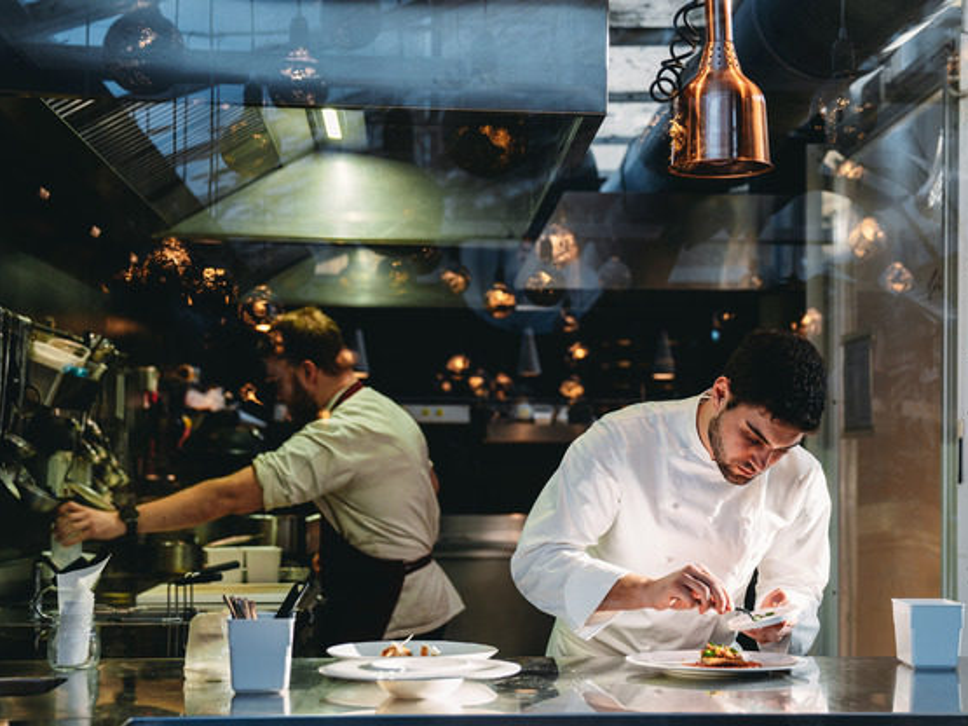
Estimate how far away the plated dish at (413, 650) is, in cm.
228.7
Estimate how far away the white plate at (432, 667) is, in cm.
210.7
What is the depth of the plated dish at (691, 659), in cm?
231.8
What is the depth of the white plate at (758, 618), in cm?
246.7
